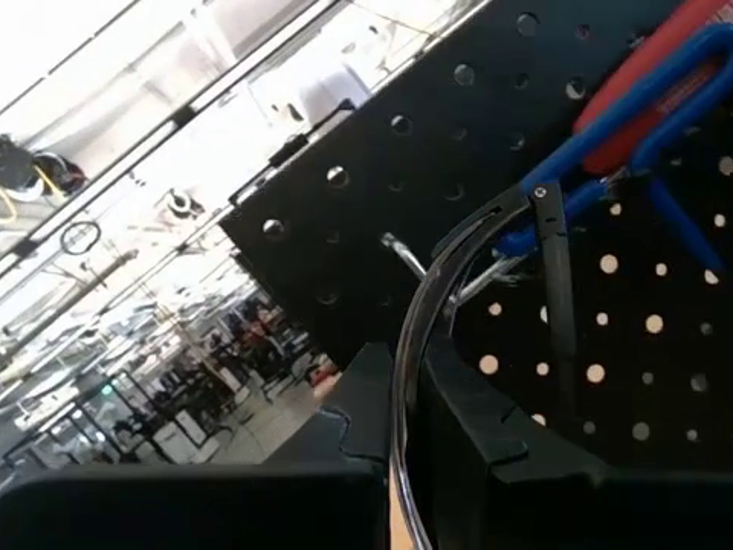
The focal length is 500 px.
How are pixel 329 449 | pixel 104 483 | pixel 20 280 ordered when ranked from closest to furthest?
1. pixel 104 483
2. pixel 329 449
3. pixel 20 280

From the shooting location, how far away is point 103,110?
3052 millimetres

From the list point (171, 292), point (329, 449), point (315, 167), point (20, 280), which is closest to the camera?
point (329, 449)

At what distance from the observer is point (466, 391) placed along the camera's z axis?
0.080 meters

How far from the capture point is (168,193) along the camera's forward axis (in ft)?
11.251

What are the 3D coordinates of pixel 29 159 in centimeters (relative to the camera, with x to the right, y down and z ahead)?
(-204.4, -70.0, 298.8)

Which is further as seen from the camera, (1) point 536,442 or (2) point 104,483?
(1) point 536,442

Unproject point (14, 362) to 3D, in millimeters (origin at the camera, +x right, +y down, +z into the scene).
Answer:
(-2535, 632, 3529)

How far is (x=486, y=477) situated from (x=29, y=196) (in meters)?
3.764

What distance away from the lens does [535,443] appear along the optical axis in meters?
0.063

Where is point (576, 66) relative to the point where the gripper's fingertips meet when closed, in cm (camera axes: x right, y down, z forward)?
(5.5, -8.5, 4.4)

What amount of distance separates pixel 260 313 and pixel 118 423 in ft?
4.446

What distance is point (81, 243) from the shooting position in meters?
3.323

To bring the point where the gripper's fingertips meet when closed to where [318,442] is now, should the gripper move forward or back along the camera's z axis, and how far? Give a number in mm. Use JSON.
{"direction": "back", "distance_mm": 47}

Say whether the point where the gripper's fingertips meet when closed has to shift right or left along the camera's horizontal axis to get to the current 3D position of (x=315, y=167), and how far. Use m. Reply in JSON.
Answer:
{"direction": "left", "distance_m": 0.026}

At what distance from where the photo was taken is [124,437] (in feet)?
12.393

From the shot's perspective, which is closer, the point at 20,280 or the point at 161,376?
the point at 20,280

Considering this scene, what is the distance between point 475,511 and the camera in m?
0.065

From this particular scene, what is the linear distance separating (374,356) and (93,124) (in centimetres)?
355.8

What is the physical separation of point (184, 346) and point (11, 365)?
46.32 inches

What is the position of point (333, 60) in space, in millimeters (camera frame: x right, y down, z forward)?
(-227, -1487, 3435)

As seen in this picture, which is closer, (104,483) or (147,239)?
(104,483)

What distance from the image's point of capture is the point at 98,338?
3690 mm

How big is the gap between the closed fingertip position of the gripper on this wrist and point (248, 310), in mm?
4019

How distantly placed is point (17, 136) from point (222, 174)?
120.8 centimetres

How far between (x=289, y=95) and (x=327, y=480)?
3.650 meters

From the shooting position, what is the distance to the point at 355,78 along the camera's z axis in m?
3.492
